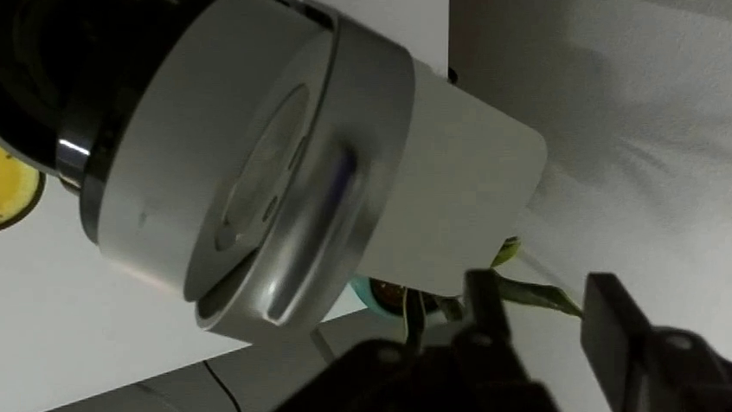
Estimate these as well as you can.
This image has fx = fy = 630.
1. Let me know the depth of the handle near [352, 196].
6.6 inches.
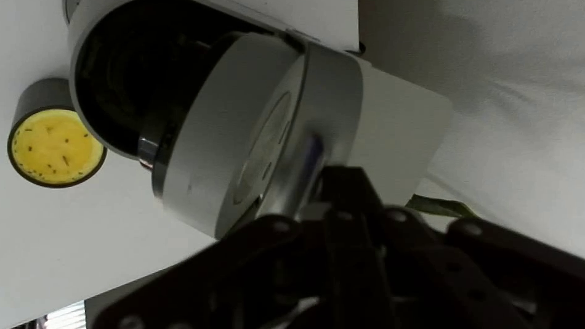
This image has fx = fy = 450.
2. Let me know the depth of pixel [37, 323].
39.0 inches.
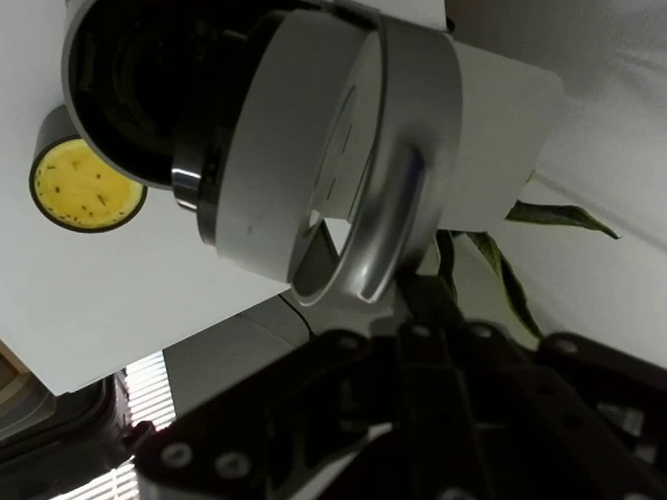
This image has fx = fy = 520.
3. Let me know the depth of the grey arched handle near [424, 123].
6.1 inches.
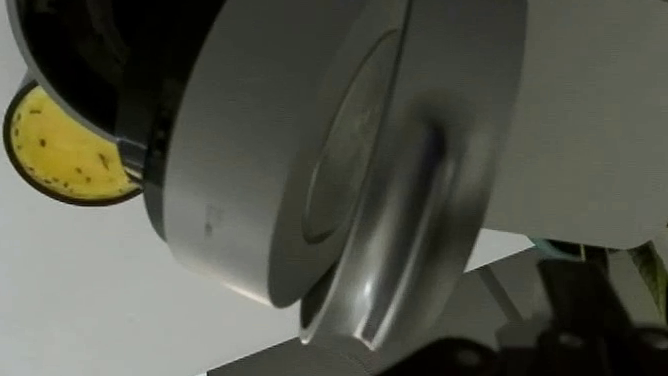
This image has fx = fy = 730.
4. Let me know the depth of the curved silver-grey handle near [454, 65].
5.9 inches.
